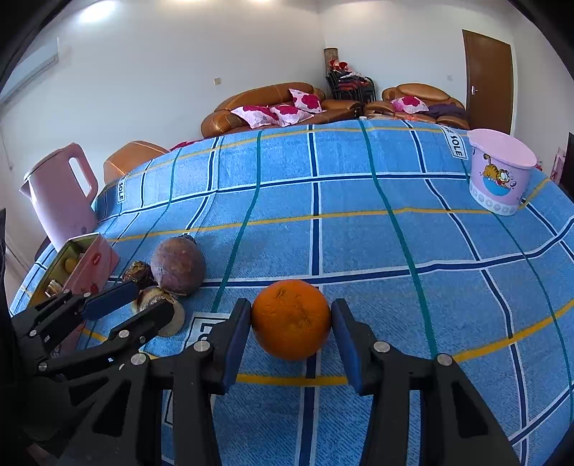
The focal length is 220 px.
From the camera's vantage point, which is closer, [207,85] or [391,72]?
[207,85]

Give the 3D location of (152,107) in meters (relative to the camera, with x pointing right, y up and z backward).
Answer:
(-1.387, 1.408, -1.568)

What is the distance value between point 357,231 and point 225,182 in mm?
203

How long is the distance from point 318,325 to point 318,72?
13.820ft

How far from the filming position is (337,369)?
11.4cm

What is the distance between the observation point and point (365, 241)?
186mm

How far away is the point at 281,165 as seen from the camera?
11.40 inches

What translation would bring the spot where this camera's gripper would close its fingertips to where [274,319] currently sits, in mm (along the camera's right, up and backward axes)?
(-9, 1, 24)

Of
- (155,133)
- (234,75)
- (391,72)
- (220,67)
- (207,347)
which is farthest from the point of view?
(391,72)

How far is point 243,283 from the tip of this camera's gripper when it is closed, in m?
0.06

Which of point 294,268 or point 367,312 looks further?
point 294,268

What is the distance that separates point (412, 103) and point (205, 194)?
3.17 metres

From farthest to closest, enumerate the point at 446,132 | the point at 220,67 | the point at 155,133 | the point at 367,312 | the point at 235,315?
the point at 220,67 > the point at 155,133 > the point at 446,132 > the point at 367,312 > the point at 235,315

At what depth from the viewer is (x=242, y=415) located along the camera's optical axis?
10.0 centimetres

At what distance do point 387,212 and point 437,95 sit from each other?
11.628 feet

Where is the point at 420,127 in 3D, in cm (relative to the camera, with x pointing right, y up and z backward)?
(20.0, 18.2, -25.6)

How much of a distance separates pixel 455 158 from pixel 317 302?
1.016 ft

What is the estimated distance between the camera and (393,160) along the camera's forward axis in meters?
0.26

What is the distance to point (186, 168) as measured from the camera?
31.5 centimetres

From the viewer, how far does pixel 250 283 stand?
0.577ft

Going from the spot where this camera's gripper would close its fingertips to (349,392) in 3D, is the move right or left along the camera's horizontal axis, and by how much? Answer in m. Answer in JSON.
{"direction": "right", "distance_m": 0.033}

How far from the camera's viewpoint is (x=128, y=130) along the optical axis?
58.79 inches

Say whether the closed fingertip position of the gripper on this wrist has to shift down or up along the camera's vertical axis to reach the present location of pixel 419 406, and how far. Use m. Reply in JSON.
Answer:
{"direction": "down", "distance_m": 0.054}

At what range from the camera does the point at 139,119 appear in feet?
5.00

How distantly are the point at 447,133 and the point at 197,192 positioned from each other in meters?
0.40

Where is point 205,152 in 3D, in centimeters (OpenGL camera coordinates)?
(-13.6, 15.3, -31.4)
